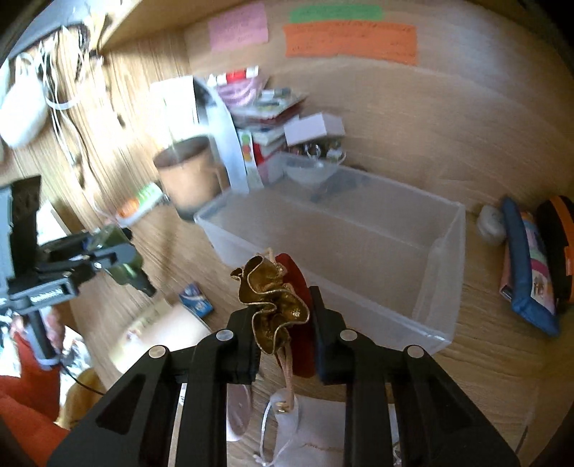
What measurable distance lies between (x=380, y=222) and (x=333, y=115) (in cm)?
17.8

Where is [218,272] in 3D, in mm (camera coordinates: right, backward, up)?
(-80, -265, -41)

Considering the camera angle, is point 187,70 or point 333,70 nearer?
point 333,70

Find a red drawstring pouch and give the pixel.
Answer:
[294, 302]

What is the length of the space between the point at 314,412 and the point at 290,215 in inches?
9.85

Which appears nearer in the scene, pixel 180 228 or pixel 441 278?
pixel 441 278

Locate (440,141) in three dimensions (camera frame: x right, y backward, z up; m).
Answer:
(0.236, -0.248, 0.146)

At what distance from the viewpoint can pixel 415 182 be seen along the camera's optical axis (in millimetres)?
317

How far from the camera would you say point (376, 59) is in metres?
0.217

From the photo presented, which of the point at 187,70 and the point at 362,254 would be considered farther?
the point at 187,70

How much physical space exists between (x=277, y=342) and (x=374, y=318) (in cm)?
9.4

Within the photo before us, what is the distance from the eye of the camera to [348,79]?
265 millimetres

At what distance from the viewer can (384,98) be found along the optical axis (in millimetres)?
256

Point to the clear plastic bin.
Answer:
[441, 273]

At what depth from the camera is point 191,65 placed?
367 mm

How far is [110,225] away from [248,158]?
22.8cm

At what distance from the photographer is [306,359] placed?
0.298 feet

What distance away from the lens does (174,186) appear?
278 mm

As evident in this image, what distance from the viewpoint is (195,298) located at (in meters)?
0.233
